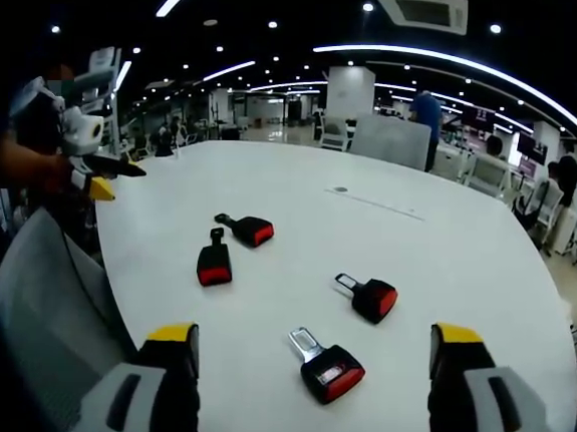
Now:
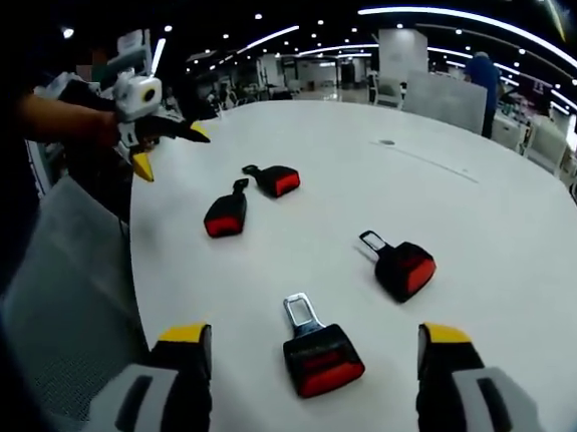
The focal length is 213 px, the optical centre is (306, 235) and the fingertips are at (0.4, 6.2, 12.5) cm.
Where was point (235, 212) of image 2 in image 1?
[224, 263]
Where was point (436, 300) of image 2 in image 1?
[402, 320]
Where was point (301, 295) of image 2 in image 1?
[302, 328]
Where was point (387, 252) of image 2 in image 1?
[359, 288]
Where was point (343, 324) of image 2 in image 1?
[341, 344]
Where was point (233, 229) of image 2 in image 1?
[224, 277]
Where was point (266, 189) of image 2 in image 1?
[243, 240]
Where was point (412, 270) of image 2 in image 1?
[381, 299]
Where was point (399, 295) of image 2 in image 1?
[374, 319]
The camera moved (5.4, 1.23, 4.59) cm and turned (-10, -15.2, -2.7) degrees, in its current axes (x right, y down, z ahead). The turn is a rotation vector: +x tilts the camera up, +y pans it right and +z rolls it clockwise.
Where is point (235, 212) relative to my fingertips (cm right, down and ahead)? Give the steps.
In image 1: (224, 263)
Lens distortion: small
Corrected for the turn = (224, 263) rotated by (10, 15.2, 2.7) degrees = (284, 223)
Shift in x = 284 - 235 = 49 px
Pixels from centre = 284 - 306 = -22 px
Depth = (focal length * move right - pixels from centre * move ahead) / shift = (213 * 5.4 - (-22) * 4.59) / 49 = (1150.2 - (-100.98)) / 49 = 1251.18 / 49 = 25.5 cm
Right of the camera ≈ -8.9 cm
Down from the camera ≈ -2.8 cm
Offset = (right, down, depth) - fingertips = (-8.9, -2.8, 25.5) - (0.4, 6.2, 12.5) = (-9.3, -9.0, 13.0) cm
Would the fingertips close on that exact spot? no
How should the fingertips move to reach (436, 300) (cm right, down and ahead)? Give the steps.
In image 1: (402, 320)
Lens distortion: too large to triangulate
Depth ≈ 17.2 cm
Right of the camera ≈ 12.6 cm
Down from the camera ≈ 6.3 cm
Offset = (right, down, depth) - fingertips = (12.6, 6.3, 17.2) - (0.4, 6.2, 12.5) = (12.2, 0.1, 4.7) cm
Would the fingertips close on that exact spot? no
